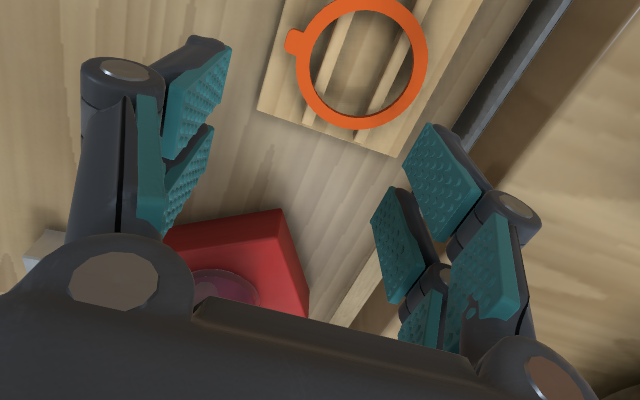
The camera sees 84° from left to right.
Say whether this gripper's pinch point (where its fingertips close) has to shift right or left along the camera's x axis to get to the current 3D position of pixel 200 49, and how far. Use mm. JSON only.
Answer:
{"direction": "left", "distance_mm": 31}

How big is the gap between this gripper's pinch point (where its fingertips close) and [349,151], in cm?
8.0

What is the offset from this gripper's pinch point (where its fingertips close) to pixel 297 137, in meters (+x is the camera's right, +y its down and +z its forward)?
(-0.009, -0.022, 0.071)

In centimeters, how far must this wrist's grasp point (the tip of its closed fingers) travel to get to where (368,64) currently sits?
7.1

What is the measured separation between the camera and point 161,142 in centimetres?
6.5

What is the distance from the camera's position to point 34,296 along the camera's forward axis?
0.106 feet

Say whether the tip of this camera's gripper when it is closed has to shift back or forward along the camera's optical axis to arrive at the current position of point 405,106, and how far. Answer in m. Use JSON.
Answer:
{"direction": "forward", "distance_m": 0.040}

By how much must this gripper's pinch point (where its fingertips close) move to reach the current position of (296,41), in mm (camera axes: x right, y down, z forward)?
(-6, -55, 25)

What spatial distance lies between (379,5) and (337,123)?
53 mm

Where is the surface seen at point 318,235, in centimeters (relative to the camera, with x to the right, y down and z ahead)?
(-0.1, 2.4, 24.0)

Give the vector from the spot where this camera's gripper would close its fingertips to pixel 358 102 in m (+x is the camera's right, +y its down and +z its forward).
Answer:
(0.023, -0.036, 0.052)

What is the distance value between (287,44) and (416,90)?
6.1 centimetres

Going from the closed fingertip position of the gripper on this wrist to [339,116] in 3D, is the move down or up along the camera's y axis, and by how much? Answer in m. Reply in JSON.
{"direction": "up", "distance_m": 0.027}

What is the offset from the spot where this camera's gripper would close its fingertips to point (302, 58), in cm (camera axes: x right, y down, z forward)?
(-0.4, -4.9, 2.8)

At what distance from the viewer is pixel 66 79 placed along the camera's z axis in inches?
7.22

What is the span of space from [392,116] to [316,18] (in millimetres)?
55

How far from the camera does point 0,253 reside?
0.831 feet

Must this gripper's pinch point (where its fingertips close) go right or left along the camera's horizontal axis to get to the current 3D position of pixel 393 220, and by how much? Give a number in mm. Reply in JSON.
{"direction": "right", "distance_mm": 31}

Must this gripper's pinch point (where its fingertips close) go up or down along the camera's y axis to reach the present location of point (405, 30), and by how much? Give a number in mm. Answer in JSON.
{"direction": "up", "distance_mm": 58}

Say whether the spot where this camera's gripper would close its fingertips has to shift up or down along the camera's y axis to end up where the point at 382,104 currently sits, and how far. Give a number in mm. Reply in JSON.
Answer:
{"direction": "up", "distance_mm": 33}
